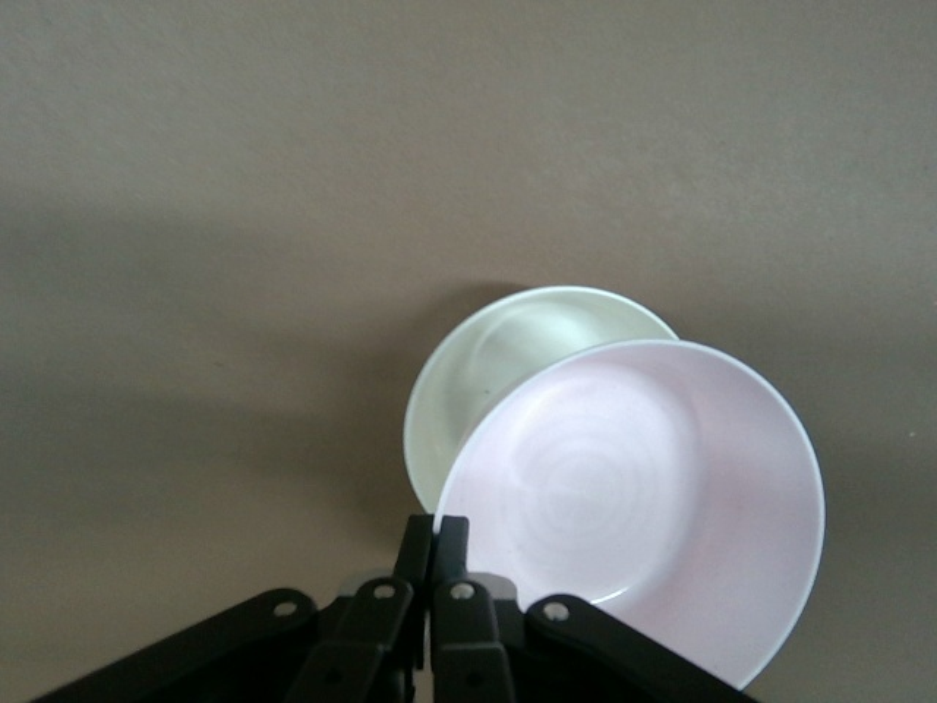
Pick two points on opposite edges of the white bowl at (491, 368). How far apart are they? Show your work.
Physical size ≈ 11.4 cm
Edge pixels: (404, 448), (619, 295)
Apparent size = √((619 − 404)² + (448 − 295)²) = 264 px
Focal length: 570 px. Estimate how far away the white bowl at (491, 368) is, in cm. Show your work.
Depth = focal length × physical size ÷ apparent size = 570 × 11.4 ÷ 264 = 24.6 cm
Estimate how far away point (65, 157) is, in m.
0.218
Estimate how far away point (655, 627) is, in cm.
19.8
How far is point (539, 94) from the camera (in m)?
0.226
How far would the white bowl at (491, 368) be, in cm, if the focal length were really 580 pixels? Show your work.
Depth = focal length × physical size ÷ apparent size = 580 × 11.4 ÷ 264 = 25.0 cm
